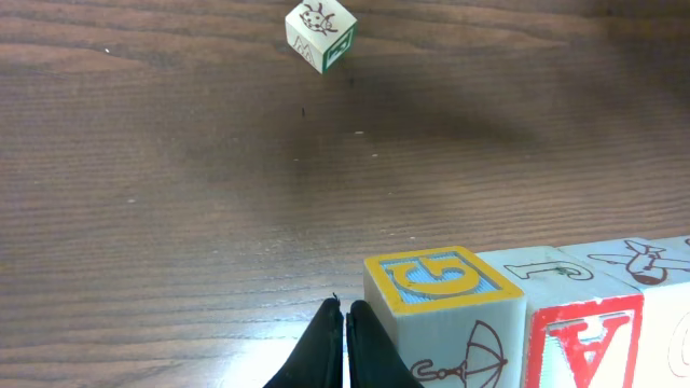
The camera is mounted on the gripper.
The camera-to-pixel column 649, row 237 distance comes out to 9.7 inches.
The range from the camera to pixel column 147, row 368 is 7.9 inches.
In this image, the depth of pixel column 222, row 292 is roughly 8.2 inches.
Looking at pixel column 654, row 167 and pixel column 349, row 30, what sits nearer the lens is pixel column 349, row 30.
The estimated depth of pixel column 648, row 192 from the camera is 9.8 inches.
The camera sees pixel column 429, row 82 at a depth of 9.3 inches.
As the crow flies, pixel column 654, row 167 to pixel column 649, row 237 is 2.0 inches.
